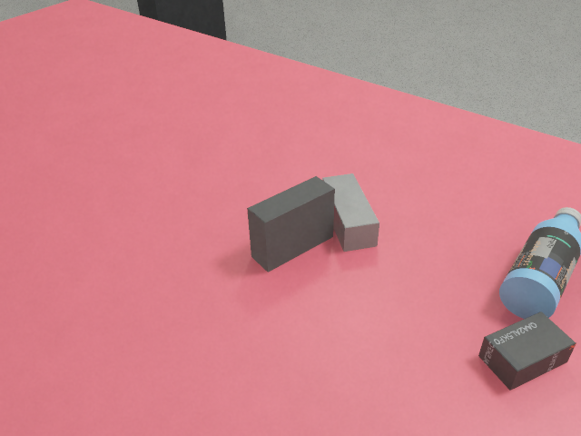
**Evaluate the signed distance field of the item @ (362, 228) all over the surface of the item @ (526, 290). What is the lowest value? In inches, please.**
5.8

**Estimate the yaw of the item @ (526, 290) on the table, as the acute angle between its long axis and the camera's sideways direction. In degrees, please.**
54

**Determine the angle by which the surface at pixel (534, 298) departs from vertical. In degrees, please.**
0

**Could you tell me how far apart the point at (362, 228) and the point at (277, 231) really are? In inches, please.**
4.1

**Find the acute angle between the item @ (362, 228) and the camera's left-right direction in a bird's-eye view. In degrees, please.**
78

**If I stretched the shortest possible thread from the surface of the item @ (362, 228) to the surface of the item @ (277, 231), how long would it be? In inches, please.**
0.2

